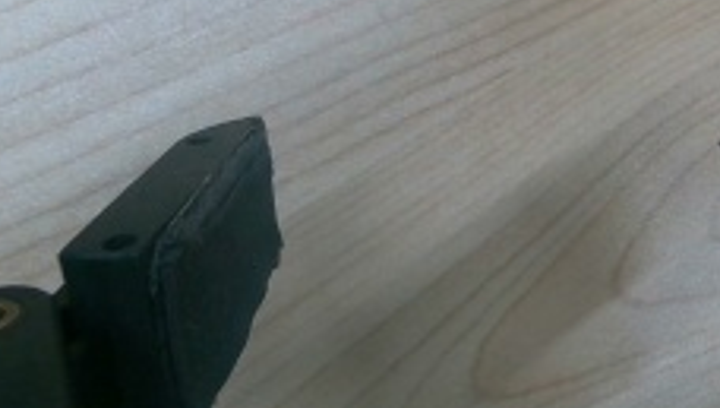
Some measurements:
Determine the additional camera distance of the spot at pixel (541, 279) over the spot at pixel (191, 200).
approx. 4 cm
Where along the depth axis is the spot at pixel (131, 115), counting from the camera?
approx. 12 cm
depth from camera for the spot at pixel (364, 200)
approx. 12 cm
